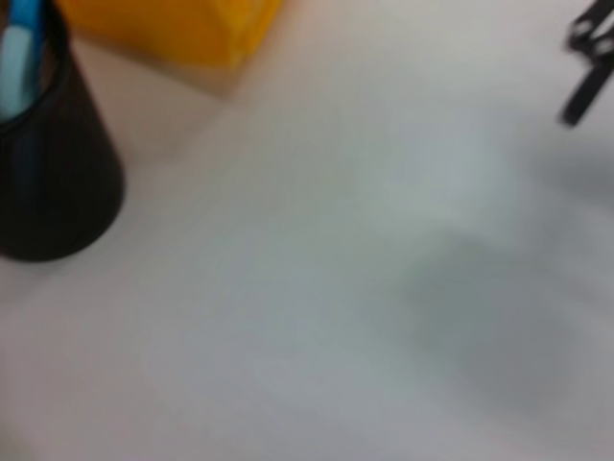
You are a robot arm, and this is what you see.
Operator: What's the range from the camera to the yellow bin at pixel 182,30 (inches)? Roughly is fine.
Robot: Roughly 11 in.
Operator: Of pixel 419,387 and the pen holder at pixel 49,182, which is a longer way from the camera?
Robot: Probably pixel 419,387.
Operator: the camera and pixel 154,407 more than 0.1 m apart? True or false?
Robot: True
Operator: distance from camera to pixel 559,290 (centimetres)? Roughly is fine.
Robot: Estimated at 29 cm.
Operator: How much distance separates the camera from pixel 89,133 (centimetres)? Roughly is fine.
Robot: It's 24 cm away.
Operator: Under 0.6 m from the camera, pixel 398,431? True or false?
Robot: True
